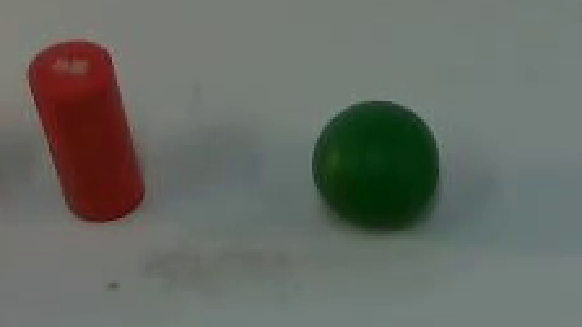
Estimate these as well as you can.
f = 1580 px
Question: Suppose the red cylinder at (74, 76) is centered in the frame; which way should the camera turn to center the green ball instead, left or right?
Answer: right

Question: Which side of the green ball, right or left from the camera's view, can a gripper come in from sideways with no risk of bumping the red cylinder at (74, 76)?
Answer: right

